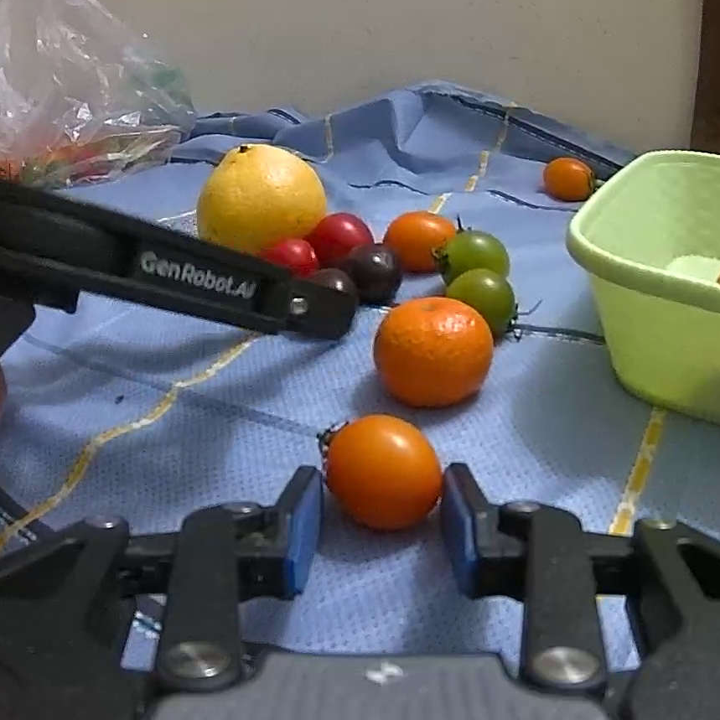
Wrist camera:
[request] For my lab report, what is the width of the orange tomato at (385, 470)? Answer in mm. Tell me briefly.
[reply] Looks like 26 mm.
